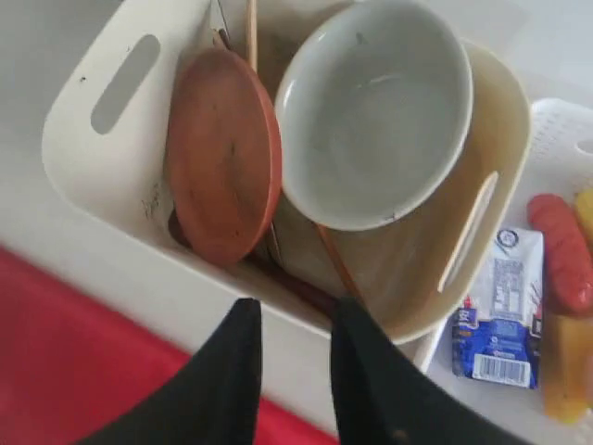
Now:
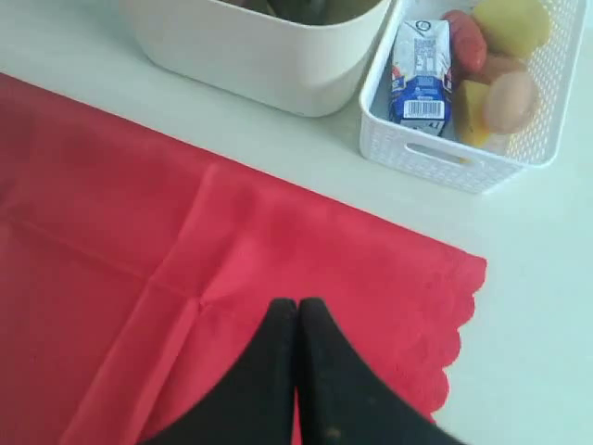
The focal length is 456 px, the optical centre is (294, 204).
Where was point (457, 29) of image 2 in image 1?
[554, 243]
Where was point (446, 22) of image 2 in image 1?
[539, 234]
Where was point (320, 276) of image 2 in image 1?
out of view
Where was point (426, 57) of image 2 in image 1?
[509, 290]
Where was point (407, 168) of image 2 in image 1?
hidden
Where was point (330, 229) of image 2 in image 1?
out of view
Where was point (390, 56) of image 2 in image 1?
hidden
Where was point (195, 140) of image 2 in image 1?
hidden
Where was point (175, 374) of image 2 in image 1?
out of view
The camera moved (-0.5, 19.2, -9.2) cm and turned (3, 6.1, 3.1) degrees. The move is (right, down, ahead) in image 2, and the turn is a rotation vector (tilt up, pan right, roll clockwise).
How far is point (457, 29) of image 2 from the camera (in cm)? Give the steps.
In image 1: (554, 243)
Lens distortion: small
With the camera's turn undone = (554, 243) rotated by (-3, -6.1, -3.1) degrees = (496, 252)
Shift in y = 252 − 29 = 223 px
Pixels from centre = 252 − 204 = 48 px
Depth = (focal length × move down − pixels from centre × move ahead) ÷ shift = (456 × 19.2 − 48 × (-9.2)) ÷ 223 = (8755.2 − (-441.6)) ÷ 223 = 9196.8 ÷ 223 = 41.2 cm
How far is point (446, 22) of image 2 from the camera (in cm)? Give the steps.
In image 1: (539, 234)
Lens distortion: small
With the camera's turn undone = (539, 234) rotated by (-3, -6.1, -3.1) degrees = (482, 245)
Shift in y = 245 − 22 = 223 px
Pixels from centre = 245 − 204 = 41 px
Depth = (focal length × move down − pixels from centre × move ahead) ÷ shift = (456 × 19.2 − 41 × (-9.2)) ÷ 223 = (8755.2 − (-377.2)) ÷ 223 = 9132.4 ÷ 223 = 41.0 cm
